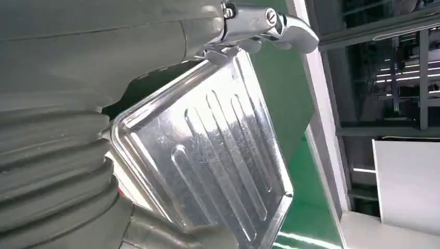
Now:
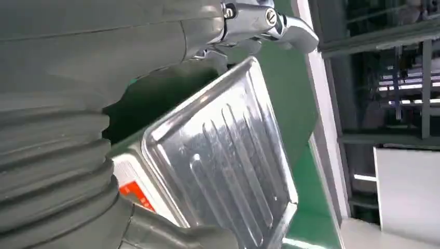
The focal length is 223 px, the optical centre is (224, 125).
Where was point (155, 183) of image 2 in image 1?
[132, 176]
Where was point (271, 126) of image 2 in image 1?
[262, 115]
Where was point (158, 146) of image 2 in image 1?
[132, 134]
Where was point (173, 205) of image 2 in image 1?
[152, 199]
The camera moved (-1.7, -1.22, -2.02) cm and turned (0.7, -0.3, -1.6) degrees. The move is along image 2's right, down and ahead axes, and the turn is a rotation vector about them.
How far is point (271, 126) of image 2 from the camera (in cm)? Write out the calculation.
Match in image 1: (262, 115)
Lens distortion: small
Corrected for the turn = (262, 115) rotated by (-0.7, 0.3, 1.6) degrees = (263, 119)
Shift in x = 263 - 271 = -8 px, too small to triangulate
Depth by eye ≈ 38.9 cm
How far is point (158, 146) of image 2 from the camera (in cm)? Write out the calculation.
Match in image 1: (132, 134)
Lens distortion: small
Corrected for the turn = (132, 134) rotated by (-0.7, 0.3, 1.6) degrees = (133, 134)
Shift in x = 133 - 158 = -25 px
Pixels from centre = 133 - 224 = -91 px
Depth = (focal length * move right - pixels from centre * move ahead) / shift = (223 * (-1.7) - (-91) * (-2.02)) / (-25) = (-379.1 - 183.82) / (-25) = -562.92 / (-25) = 22.5 cm
